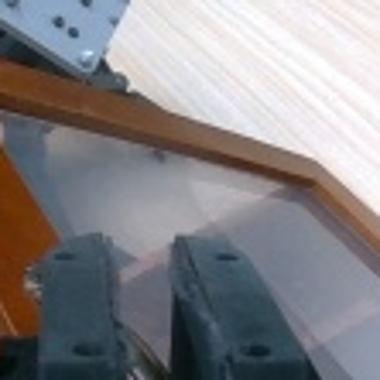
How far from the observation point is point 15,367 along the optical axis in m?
0.085

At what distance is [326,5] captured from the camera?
498mm

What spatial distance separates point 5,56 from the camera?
0.292m

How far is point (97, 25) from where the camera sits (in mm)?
311

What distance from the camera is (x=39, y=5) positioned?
29.6cm

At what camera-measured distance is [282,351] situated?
80 millimetres

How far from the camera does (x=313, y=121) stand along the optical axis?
425 millimetres

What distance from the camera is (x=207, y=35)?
0.492 m

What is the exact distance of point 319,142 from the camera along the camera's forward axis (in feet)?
1.356
